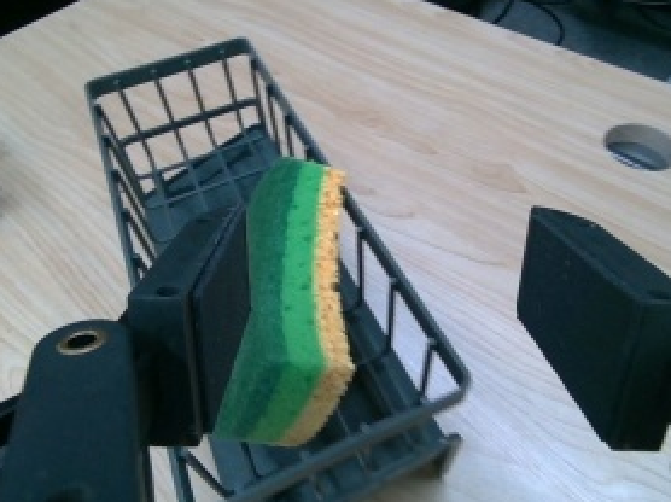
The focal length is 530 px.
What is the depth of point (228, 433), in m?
0.16
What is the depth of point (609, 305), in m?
0.07
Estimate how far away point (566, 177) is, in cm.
35.3
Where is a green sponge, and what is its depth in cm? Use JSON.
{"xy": [290, 377], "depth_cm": 15.1}
